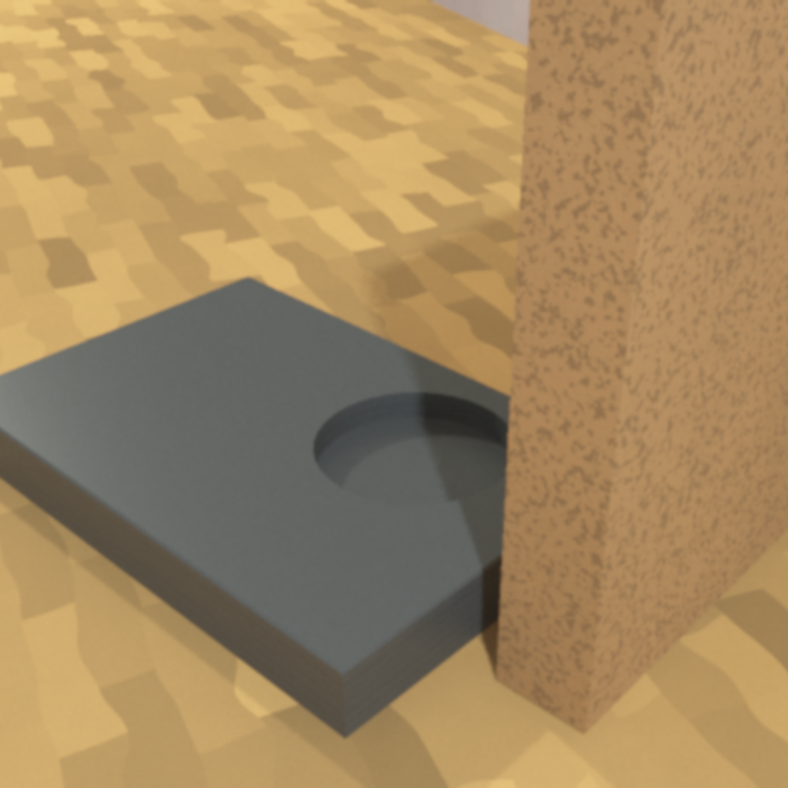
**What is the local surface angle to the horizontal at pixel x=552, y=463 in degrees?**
90°

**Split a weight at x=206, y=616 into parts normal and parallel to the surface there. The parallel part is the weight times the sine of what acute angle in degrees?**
90°

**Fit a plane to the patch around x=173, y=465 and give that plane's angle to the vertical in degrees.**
90°

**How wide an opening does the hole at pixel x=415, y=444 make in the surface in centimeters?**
4 cm

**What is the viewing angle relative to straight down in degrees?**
59°

